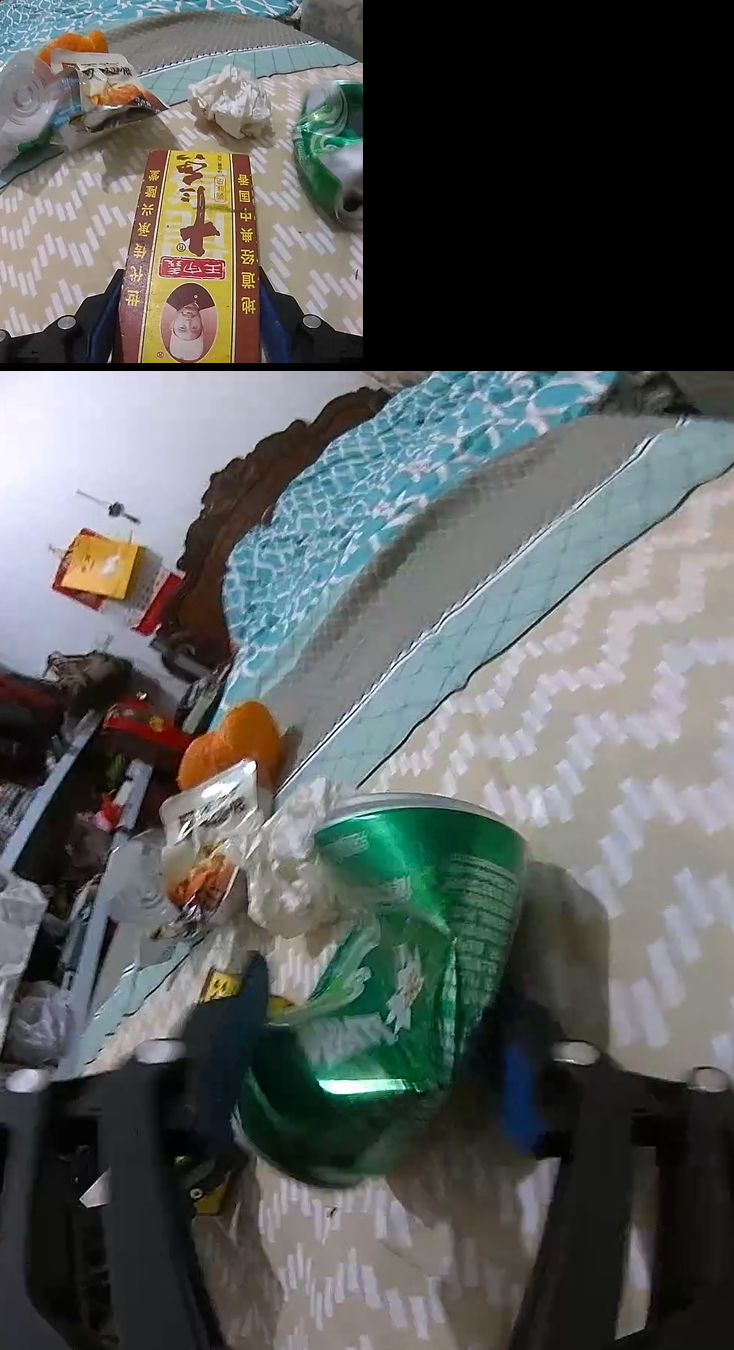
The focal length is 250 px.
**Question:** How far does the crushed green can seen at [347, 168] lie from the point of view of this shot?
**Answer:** 11.4 cm

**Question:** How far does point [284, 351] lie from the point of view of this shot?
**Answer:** 6.1 cm

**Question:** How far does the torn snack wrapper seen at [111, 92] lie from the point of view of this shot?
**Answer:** 17.0 cm

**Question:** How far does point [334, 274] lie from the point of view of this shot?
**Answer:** 11.5 cm

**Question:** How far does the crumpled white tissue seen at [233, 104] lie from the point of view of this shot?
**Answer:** 16.9 cm

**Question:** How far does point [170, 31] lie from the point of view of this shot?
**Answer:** 39.8 cm

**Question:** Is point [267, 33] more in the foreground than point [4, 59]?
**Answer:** Yes

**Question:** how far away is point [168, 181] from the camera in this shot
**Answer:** 13.6 cm

